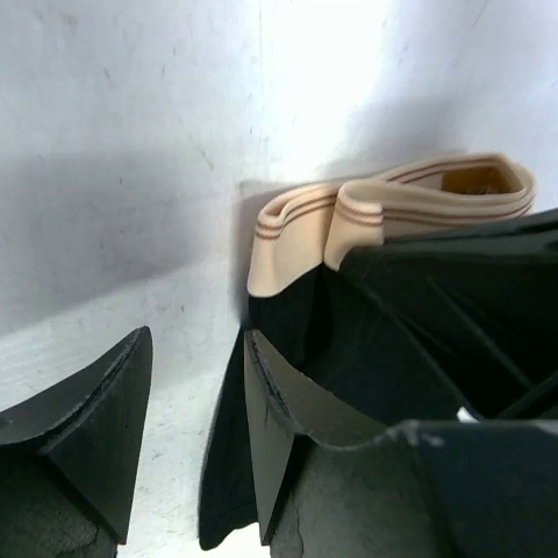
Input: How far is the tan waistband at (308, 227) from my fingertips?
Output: 0.071 m.
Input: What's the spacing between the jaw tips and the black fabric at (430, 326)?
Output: 0.085 m.
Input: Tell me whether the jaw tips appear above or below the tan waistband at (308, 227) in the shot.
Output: Below.
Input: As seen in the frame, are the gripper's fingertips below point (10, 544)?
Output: No.
